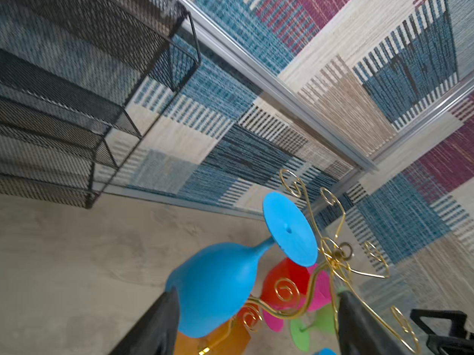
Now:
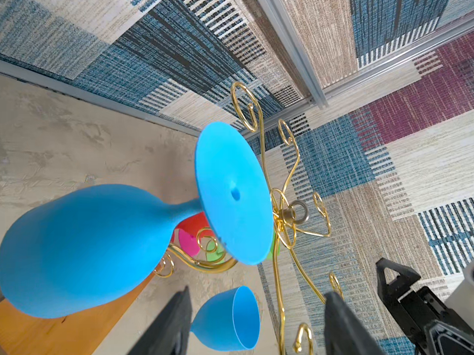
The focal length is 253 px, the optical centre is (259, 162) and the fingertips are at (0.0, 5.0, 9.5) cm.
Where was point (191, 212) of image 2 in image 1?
[266, 247]
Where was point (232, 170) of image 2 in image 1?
[282, 216]
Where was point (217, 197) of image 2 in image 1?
[275, 227]
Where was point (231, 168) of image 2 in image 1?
[282, 215]
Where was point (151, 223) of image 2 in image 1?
[244, 259]
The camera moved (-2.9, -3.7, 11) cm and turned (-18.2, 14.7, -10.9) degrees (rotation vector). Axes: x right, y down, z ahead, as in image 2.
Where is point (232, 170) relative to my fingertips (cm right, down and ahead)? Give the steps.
Same point in image 1: (282, 216)
Lens distortion: small, but non-square pixels can throw off triangulation
Depth by eye ≈ 13.2 cm
Right of the camera = (x - centre x) * depth / focal length = (232 - 259) * 13.2 / 253 = -1.4 cm
Down from the camera = (y - centre y) * depth / focal length = (170 - 162) * 13.2 / 253 = 0.4 cm
Offset = (right, down, depth) - fingertips = (-1.4, 0.4, 13.2) - (0.0, 5.0, 9.5) = (-1.4, -4.6, 3.7) cm
Is that point where the fingertips would close? no
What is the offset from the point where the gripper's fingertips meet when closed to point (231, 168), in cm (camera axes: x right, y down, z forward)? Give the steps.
Same point in image 1: (282, 215)
Lens distortion: small, but non-square pixels can throw off triangulation
Depth by eye ≈ 13.2 cm
Right of the camera = (x - centre x) * depth / focal length = (231 - 259) * 13.2 / 253 = -1.5 cm
Down from the camera = (y - centre y) * depth / focal length = (168 - 162) * 13.2 / 253 = 0.3 cm
Offset = (right, down, depth) - fingertips = (-1.5, 0.3, 13.2) - (0.0, 5.0, 9.5) = (-1.5, -4.7, 3.7) cm
Is that point where the fingertips would close? no
